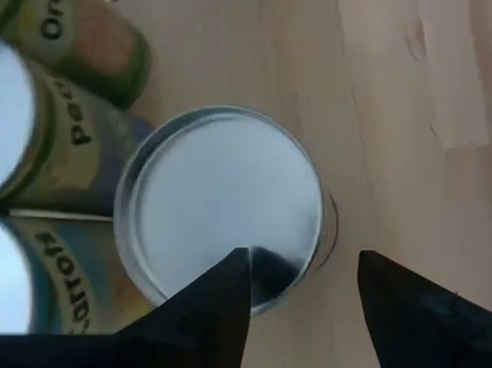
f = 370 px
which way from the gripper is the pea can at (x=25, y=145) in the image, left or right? left
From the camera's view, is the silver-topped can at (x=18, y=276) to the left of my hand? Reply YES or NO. YES
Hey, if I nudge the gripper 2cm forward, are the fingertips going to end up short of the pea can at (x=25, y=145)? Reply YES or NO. YES
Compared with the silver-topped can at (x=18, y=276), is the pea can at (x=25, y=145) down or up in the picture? up
